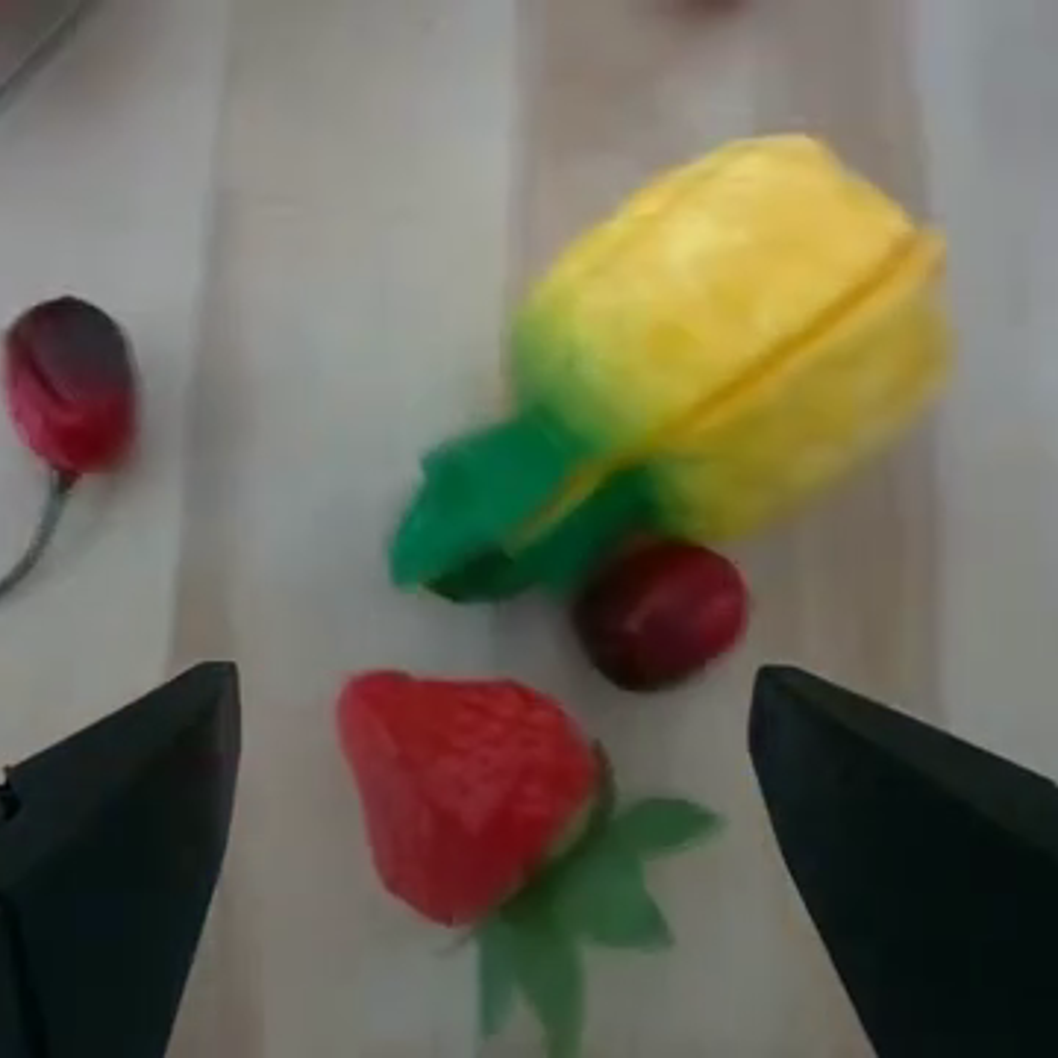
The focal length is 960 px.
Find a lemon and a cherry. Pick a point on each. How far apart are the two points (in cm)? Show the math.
Lemon: pixel (742, 310), depth ≈ 11.0 cm
Cherry: pixel (659, 609), depth ≈ 13.0 cm
Offset in the image plane ≈ 3.7 cm
Depth offset = 13.0 - 11.0 = 2.0 cm
Straight-line distance = sqrt(offset in the image plane^2 + depth offset^2) = sqrt(3.7^2 + 2.0^2) = 4.2 cm
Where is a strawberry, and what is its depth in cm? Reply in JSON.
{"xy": [456, 792], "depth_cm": 11.3}
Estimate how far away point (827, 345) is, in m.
0.111
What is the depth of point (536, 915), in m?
0.136
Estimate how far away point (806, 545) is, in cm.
15.6
